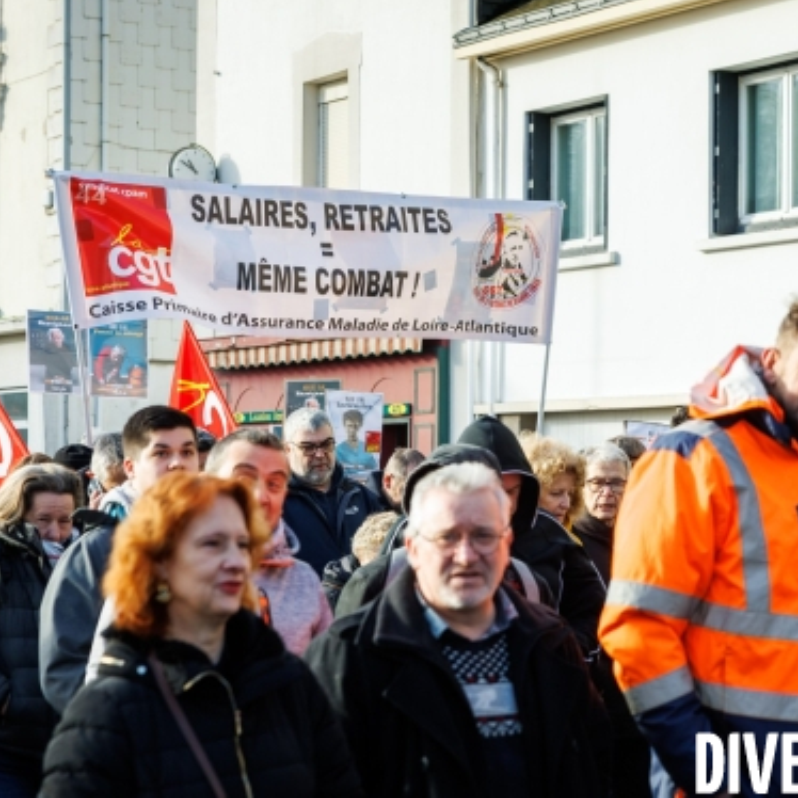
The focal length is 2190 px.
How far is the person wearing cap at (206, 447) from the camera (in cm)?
980.5
